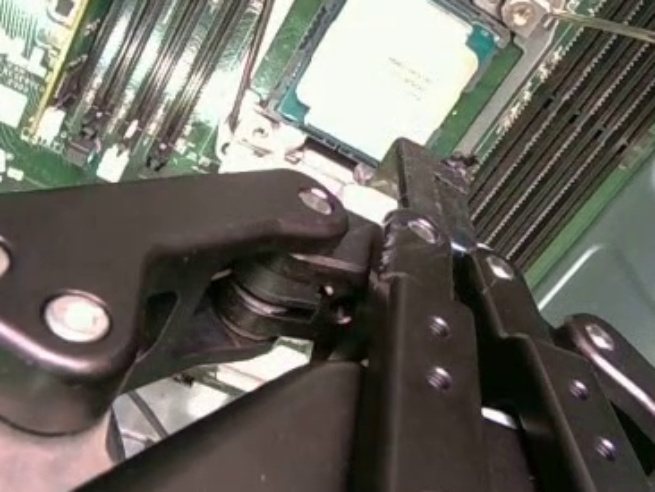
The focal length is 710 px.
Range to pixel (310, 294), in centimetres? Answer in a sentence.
The estimated depth of pixel (310, 294) from the camera is 11.0 centimetres.
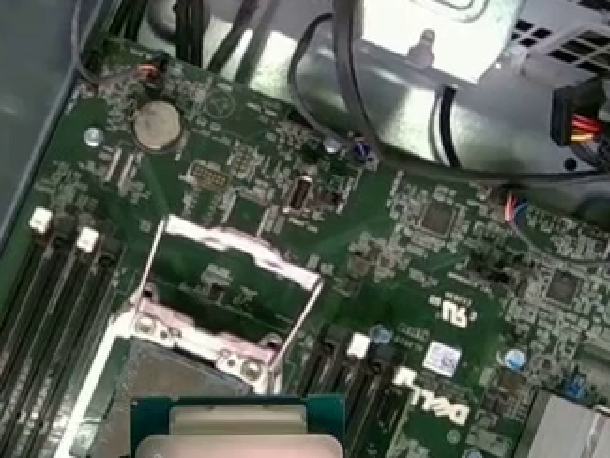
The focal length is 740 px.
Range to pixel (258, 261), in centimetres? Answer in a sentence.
The estimated depth of pixel (258, 261) from the camera is 31.0 centimetres.
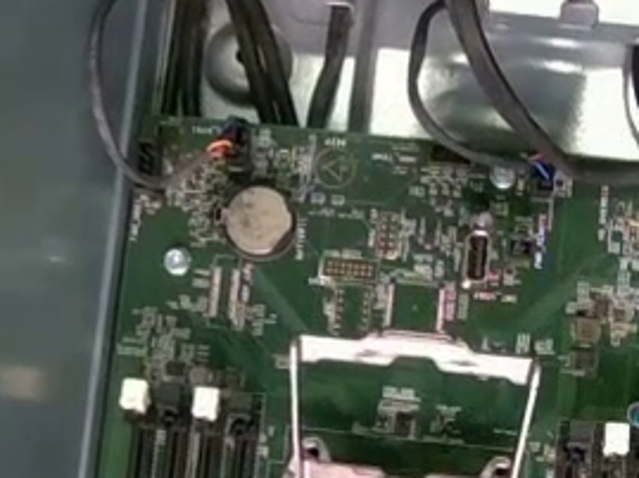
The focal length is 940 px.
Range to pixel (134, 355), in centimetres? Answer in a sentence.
The estimated depth of pixel (134, 355) from the camera is 28.4 centimetres.
